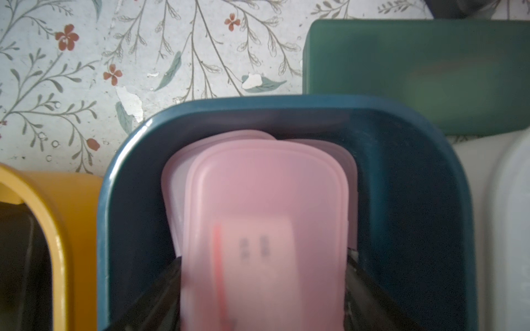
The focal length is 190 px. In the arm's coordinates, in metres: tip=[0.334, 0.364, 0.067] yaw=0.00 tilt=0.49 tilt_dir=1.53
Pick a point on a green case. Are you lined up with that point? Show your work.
Green case: pixel (453, 68)
Going straight down, the gripper lands at: (262, 230)
Gap right in the image ≈ 0.137 m
Gap up in the image ≈ 0.115 m
Image right, in the arm's axes = (cos(yaw), sin(yaw)) = (cos(0.00), sin(0.00)) = (1.000, 0.000)
Image up, in the arm's axes = (-sin(yaw), cos(yaw)) = (0.000, 1.000)
Move = gap right · image right + gap up · image up = 0.137 · (1.000, 0.000) + 0.115 · (0.000, 1.000) = (0.137, 0.115) m
New position = tip + move = (0.334, 0.364) + (0.137, 0.115) = (0.471, 0.479) m
Length of the move = √(0.137² + 0.115²) = 0.179 m
Lined up (within 0.02 m)? 0.179 ≥ 0.02, so no
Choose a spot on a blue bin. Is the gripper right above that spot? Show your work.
Blue bin: pixel (416, 246)
Going straight down, the gripper lands at: (262, 230)
Gap right in the image ≈ 0.086 m
Gap up in the image ≈ 0.008 m, ignoring height (the point only appears below the landing spot because of the viewpoint)
Image right, in the arm's axes = (cos(yaw), sin(yaw)) = (cos(0.00), sin(0.00)) = (1.000, 0.000)
Image up, in the arm's axes = (-sin(yaw), cos(yaw)) = (0.000, 1.000)
Move = gap right · image right + gap up · image up = 0.086 · (1.000, 0.000) + 0.008 · (0.000, 1.000) = (0.086, 0.008) m
New position = tip + move = (0.334, 0.364) + (0.086, 0.008) = (0.420, 0.372) m
Length of the move = √(0.086² + 0.008²) = 0.086 m
Lined up (within 0.02 m)? 0.086 ≥ 0.02, so no
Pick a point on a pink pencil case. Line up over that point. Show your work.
Pink pencil case: pixel (179, 162)
Going straight down, the gripper lands at: (262, 230)
Gap right in the image ≈ -0.046 m
Gap up in the image ≈ 0.050 m
Image right, in the arm's axes = (cos(yaw), sin(yaw)) = (cos(0.00), sin(0.00)) = (1.000, 0.000)
Image up, in the arm's axes = (-sin(yaw), cos(yaw)) = (0.000, 1.000)
Move = gap right · image right + gap up · image up = -0.046 · (1.000, 0.000) + 0.050 · (0.000, 1.000) = (-0.046, 0.050) m
New position = tip + move = (0.334, 0.364) + (-0.046, 0.050) = (0.288, 0.414) m
Length of the move = √((-0.046)² + 0.050²) = 0.068 m
Already lined up (within 0.02 m)? 0.068 ≥ 0.02, so no
